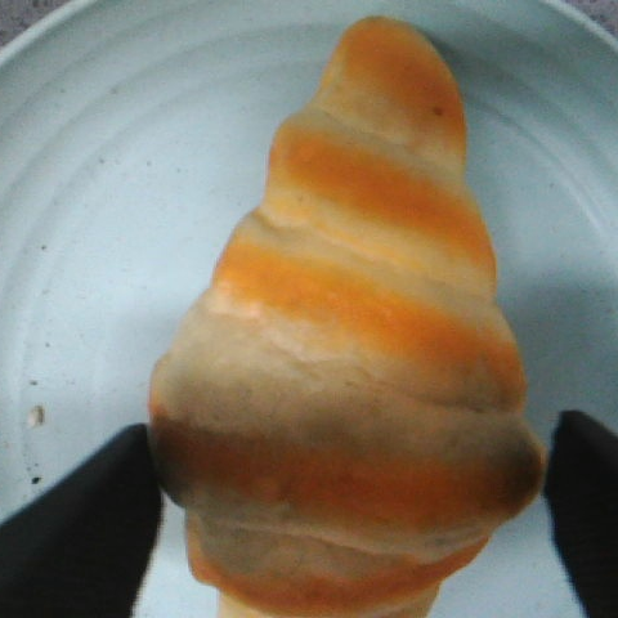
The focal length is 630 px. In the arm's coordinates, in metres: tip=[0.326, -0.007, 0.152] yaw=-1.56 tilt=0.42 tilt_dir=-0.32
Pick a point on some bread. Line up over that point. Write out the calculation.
Bread: pixel (345, 444)
Where the gripper would land: (361, 466)
Offset right in the image ≈ -0.003 m
Offset up in the image ≈ 0.006 m
Image right, in the arm's axes = (cos(yaw), sin(yaw)) = (cos(-1.56), sin(-1.56)) = (0.011, -1.000)
Image up, in the arm's axes = (-sin(yaw), cos(yaw)) = (1.000, 0.011)
Move = offset right × image right + offset up × image up = -0.003 × (0.011, -1.000) + 0.006 × (1.000, 0.011) = (0.006, 0.003) m
Target = tip + move = (0.326, -0.007) + (0.006, 0.003) = (0.332, -0.004) m
Length of the move = √(0.006² + 0.003²) = 0.007 m
Already lined up (within 0.02 m)? 0.007 < 0.02, so yes
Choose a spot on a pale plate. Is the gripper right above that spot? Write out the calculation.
Pale plate: pixel (104, 147)
Where the gripper would land: (361, 466)
Offset right in the image ≈ -0.051 m
Offset up in the image ≈ 0.069 m
Image right, in the arm's axes = (cos(yaw), sin(yaw)) = (cos(-1.56), sin(-1.56)) = (0.011, -1.000)
Image up, in the arm's axes = (-sin(yaw), cos(yaw)) = (1.000, 0.011)
Move = offset right × image right + offset up × image up = -0.051 × (0.011, -1.000) + 0.069 × (1.000, 0.011) = (0.068, 0.052) m
Target = tip + move = (0.326, -0.007) + (0.068, 0.052) = (0.394, 0.045) m
Length of the move = √(0.068² + 0.052²) = 0.086 m
Lined up (within 0.02 m)? 0.086 ≥ 0.02, so no
